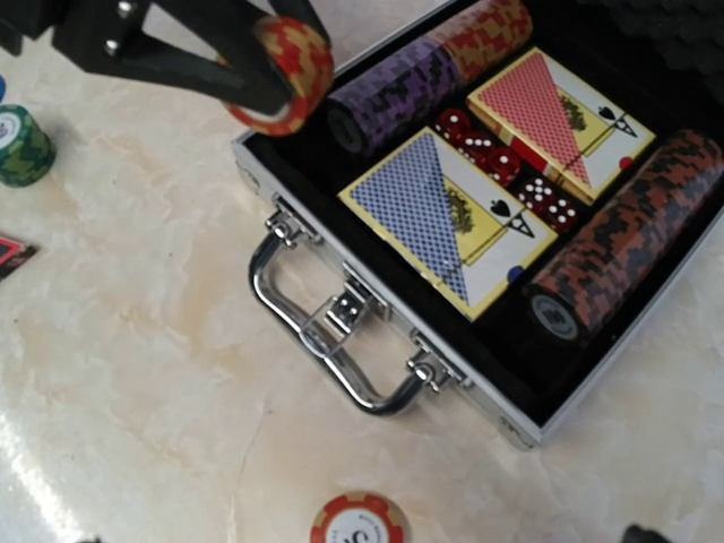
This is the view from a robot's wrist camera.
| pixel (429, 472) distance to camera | 10.0 inches |
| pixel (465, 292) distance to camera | 10.4 inches |
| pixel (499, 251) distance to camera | 10.8 inches |
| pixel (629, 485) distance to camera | 9.9 inches |
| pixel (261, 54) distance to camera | 7.5 inches |
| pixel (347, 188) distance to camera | 11.3 inches |
